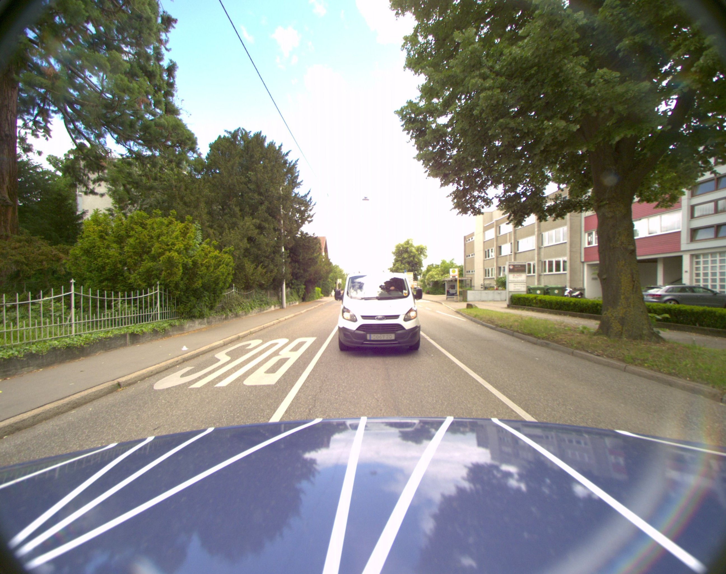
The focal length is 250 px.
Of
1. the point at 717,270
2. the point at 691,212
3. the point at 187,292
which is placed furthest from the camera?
the point at 691,212

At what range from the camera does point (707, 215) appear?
17.3 m

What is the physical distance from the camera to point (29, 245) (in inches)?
400

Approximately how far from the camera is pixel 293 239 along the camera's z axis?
1886cm

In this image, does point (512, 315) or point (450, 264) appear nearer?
point (512, 315)

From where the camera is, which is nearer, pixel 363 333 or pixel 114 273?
pixel 363 333

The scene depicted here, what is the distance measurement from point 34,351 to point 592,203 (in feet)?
41.2

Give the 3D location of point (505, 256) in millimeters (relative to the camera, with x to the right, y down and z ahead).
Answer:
(21258, -5091, 38541)

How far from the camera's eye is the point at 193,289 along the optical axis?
8.56 meters

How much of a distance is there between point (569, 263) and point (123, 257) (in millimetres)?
33712

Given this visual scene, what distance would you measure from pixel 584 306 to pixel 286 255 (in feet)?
57.0

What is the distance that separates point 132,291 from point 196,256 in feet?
6.82

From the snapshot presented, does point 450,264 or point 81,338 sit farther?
point 450,264

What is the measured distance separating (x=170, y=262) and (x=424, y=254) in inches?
2550

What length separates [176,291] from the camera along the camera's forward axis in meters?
8.08

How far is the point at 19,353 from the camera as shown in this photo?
15.2 feet

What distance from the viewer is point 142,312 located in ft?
25.7

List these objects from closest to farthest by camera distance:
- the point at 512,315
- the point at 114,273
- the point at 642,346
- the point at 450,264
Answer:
the point at 642,346 → the point at 114,273 → the point at 512,315 → the point at 450,264

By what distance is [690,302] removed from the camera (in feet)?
45.9

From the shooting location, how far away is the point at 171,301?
823 cm

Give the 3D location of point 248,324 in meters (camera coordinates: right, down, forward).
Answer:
(-5.22, 1.57, 11.44)

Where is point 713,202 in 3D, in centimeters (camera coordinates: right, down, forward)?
(2201, -549, 1608)

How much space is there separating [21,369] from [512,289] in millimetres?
20637
